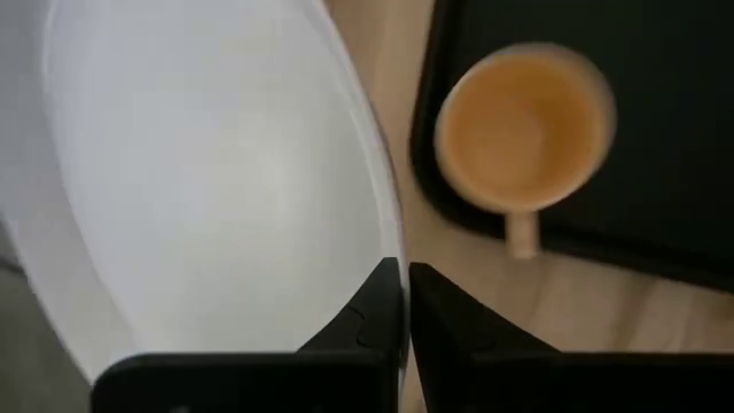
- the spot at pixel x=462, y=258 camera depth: 31.9 cm
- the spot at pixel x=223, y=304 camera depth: 15.4 cm
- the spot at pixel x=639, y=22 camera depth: 26.5 cm
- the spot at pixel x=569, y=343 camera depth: 30.3 cm
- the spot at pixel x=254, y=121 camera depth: 13.1 cm
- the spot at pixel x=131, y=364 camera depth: 3.5 cm
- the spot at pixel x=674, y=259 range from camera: 26.7 cm
